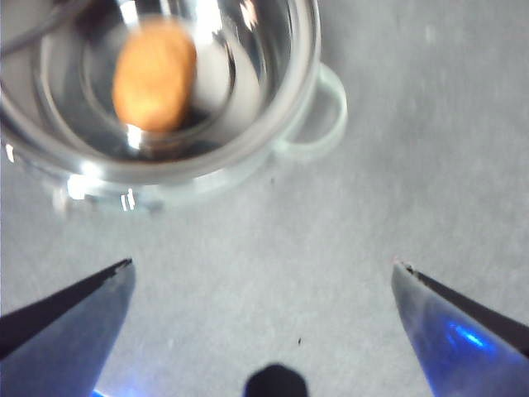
Is the potato at <154, 76> higher or lower than the gripper's aim point in the wrist camera, and by what distance? Tell me briefly.
Go 2.2 in up.
What distance along the pointing axis separates the jaws from the potato at <154, 76>? Tell me briefly.
Roughly 7.6 in ahead of the tips.
Quick one: is the potato at <154, 76> leftward of the tool tip?
yes
